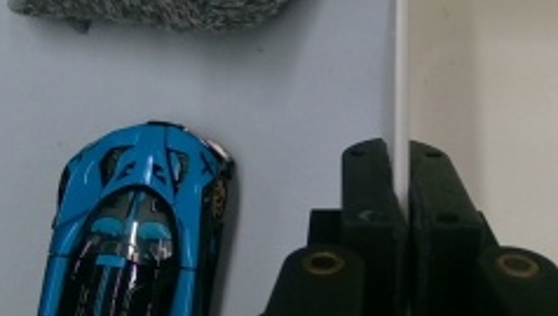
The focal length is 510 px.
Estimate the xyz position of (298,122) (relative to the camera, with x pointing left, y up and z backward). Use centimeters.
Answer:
(-1.0, 1.7, -24.4)

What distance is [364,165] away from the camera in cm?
9.5

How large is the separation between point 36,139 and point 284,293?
0.748 feet

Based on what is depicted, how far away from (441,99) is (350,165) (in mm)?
142

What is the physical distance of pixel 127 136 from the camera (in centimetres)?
23.5

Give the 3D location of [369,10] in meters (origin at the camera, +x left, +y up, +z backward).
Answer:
(-0.046, 0.075, -0.252)

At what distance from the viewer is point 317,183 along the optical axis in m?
0.237

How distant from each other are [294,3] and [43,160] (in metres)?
0.143

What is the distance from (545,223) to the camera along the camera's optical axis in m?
0.202

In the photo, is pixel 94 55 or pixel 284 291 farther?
pixel 94 55

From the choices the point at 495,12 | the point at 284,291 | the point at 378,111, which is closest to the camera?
the point at 284,291

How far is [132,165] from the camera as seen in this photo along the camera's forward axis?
0.750 ft

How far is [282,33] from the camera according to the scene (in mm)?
255

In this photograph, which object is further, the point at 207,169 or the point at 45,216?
the point at 45,216

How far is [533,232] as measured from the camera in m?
0.202

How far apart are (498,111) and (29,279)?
8.80 inches

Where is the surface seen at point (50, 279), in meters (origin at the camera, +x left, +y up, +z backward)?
(0.091, -0.049, -0.219)

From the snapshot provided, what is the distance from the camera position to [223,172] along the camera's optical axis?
0.233m

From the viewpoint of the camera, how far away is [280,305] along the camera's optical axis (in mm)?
63

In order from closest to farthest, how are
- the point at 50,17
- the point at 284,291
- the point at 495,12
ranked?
the point at 284,291
the point at 495,12
the point at 50,17

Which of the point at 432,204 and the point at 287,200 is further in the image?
the point at 287,200

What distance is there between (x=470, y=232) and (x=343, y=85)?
0.180m
